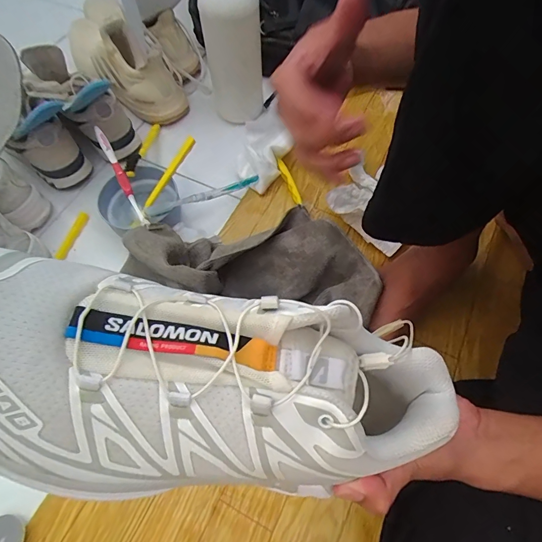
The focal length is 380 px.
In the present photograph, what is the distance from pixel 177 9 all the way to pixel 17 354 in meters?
0.703

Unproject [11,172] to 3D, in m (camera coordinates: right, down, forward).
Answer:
(-0.364, -0.137, 0.531)

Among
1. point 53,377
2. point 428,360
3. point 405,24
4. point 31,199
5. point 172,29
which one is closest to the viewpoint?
point 53,377

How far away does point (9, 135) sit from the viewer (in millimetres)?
524

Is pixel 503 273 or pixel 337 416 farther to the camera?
pixel 503 273

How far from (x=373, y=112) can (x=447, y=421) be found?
601mm

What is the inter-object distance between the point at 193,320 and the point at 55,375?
0.059 metres

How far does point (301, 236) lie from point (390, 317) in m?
0.159

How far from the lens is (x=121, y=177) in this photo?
53.8 centimetres

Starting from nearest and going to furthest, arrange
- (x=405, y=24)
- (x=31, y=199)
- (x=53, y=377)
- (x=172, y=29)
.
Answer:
1. (x=53, y=377)
2. (x=405, y=24)
3. (x=31, y=199)
4. (x=172, y=29)

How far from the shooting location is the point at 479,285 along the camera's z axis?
1.683 ft

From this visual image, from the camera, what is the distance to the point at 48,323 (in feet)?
0.521

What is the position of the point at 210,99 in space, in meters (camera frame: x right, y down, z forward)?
(-0.113, -0.319, 0.703)

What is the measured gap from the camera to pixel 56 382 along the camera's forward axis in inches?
6.05

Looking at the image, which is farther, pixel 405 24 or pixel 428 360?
pixel 405 24

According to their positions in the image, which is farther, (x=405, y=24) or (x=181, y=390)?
(x=405, y=24)

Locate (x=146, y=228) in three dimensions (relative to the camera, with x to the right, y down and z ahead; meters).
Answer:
(-0.162, -0.055, 0.494)

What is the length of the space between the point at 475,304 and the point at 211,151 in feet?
1.658

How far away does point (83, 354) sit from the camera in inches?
6.31

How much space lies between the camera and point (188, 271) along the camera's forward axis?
1.460 ft

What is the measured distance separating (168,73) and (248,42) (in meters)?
0.166

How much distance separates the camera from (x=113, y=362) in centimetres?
16.2

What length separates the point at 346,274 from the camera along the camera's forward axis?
0.510 metres
